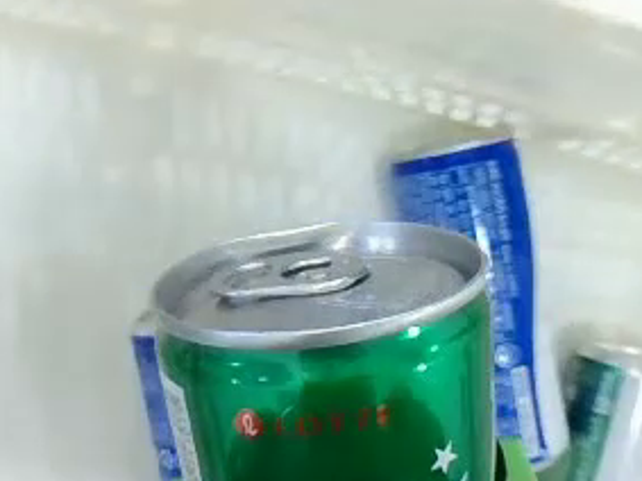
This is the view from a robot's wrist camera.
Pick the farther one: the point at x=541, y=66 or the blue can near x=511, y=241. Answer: blue can near x=511, y=241
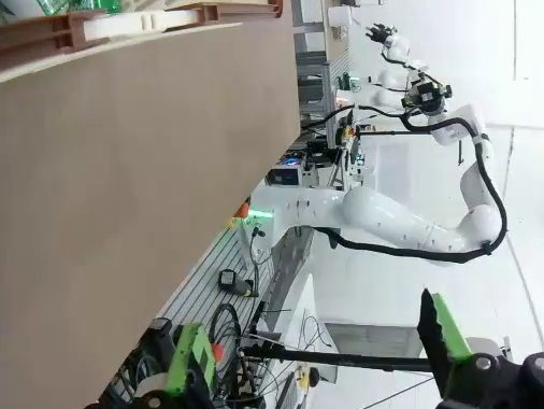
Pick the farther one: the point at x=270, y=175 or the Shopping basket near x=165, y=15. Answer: point at x=270, y=175
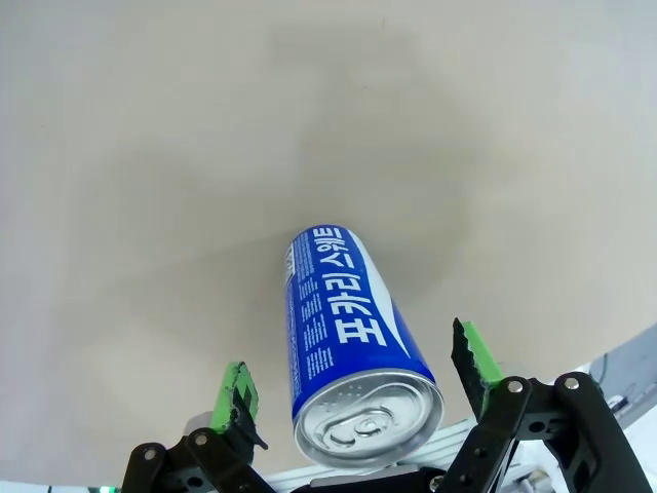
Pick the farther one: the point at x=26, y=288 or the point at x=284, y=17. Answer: point at x=26, y=288
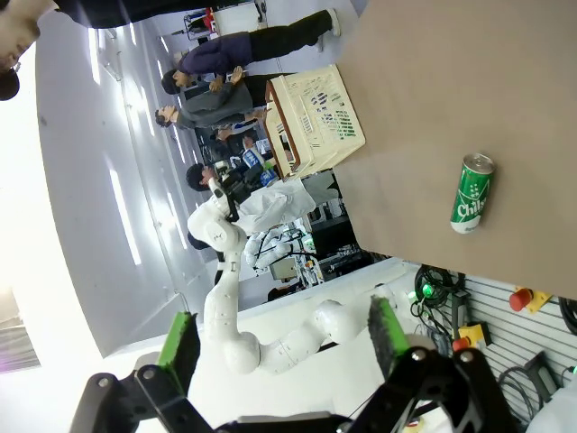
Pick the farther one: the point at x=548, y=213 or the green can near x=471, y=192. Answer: green can near x=471, y=192
